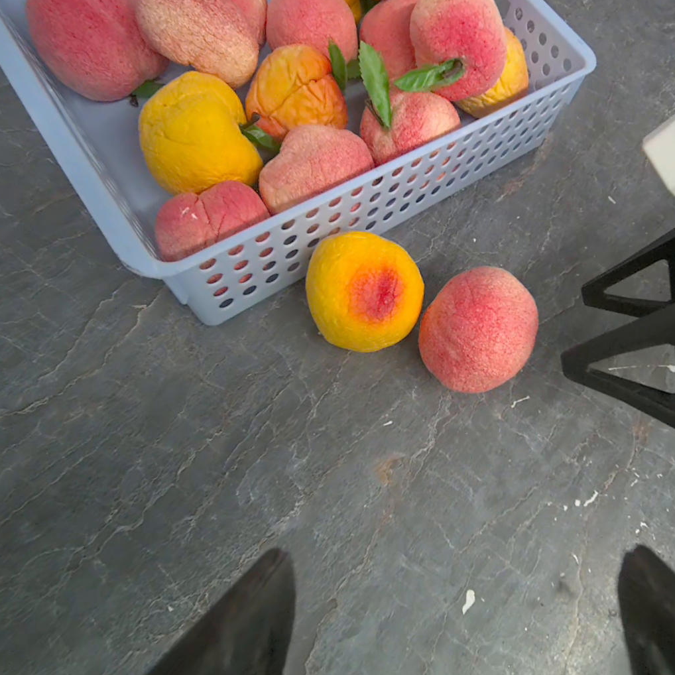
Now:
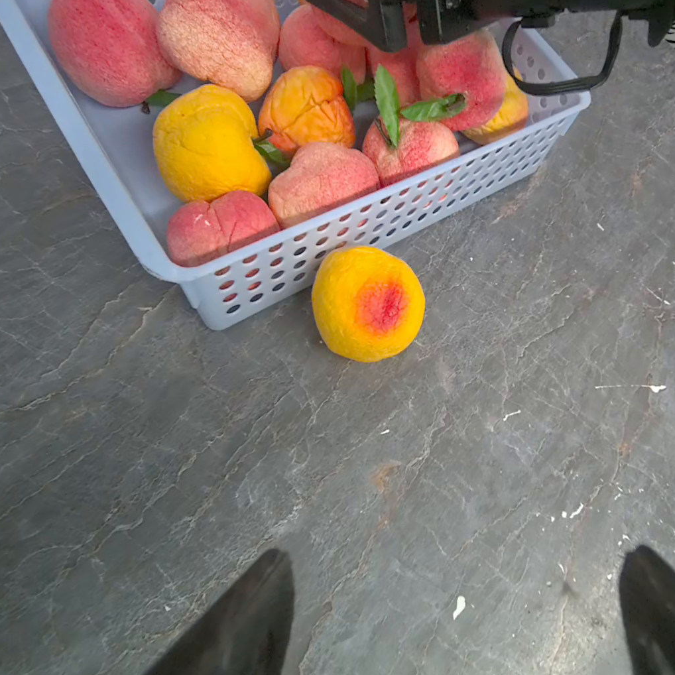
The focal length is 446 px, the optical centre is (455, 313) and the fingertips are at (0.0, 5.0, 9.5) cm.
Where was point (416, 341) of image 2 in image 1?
[416, 328]
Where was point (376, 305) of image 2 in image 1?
[370, 292]
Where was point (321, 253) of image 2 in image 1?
[314, 241]
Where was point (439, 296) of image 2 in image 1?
[441, 280]
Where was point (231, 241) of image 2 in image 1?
[218, 234]
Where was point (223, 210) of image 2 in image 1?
[211, 202]
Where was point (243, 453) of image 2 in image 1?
[243, 449]
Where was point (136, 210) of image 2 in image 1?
[118, 207]
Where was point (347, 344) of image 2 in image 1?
[342, 334]
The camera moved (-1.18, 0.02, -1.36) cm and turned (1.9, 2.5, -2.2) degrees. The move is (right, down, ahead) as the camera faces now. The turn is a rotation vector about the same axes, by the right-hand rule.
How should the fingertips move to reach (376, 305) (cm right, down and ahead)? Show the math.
In image 1: (370, 292)
Lens distortion: small
With the camera's turn undone = (370, 292) rotated by (-1.9, -2.5, 2.2) degrees = (350, 303)
Parallax in x = 350 − 376 = -26 px
Pixels from centre = 350 − 455 = -105 px
Depth = (focal length × move right − pixels from centre × move ahead) ÷ parallax = (446 × (-1.18) − (-105) × (-1.36)) ÷ (-26) = (-526.28 − 142.8) ÷ (-26) = -669.08 ÷ (-26) = 25.7 cm
Right of the camera = (x − centre x) × depth ÷ focal length = (376 − 455) × 25.7 ÷ 446 = -4.6 cm
Down from the camera = (y − centre y) × depth ÷ focal length = (305 − 313) × 25.7 ÷ 446 = -0.5 cm
Offset = (right, down, depth) − fingertips = (-4.6, -0.5, 25.7) − (0.0, 5.0, 9.5) = (-4.6, -5.5, 16.2) cm
Would the fingertips close on that exact spot? no
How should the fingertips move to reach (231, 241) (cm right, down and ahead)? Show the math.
In image 1: (218, 234)
Lens distortion: small
With the camera's turn undone = (218, 234) rotated by (-1.9, -2.5, 2.2) degrees = (197, 238)
Parallax in x = 197 − 231 = -34 px
Pixels from centre = 197 − 455 = -258 px
Depth = (focal length × move right − pixels from centre × move ahead) ÷ parallax = (446 × (-1.18) − (-258) × (-1.36)) ÷ (-34) = (-526.28 − 350.88) ÷ (-34) = -877.16 ÷ (-34) = 25.8 cm
Right of the camera ≈ -13.0 cm
Down from the camera ≈ -3.9 cm
Offset = (right, down, depth) − fingertips = (-13.0, -3.9, 25.8) − (0.0, 5.0, 9.5) = (-13.0, -8.9, 16.3) cm
Would the fingertips close on that exact spot? no
